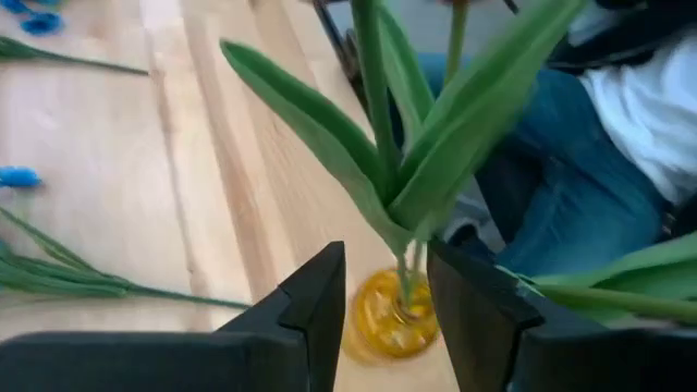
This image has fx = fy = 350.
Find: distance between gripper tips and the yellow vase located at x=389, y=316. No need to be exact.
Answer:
0.14 metres.
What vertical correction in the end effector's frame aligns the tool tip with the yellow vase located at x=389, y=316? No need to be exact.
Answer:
0.10 metres down.
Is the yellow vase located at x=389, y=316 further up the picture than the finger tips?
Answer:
No.
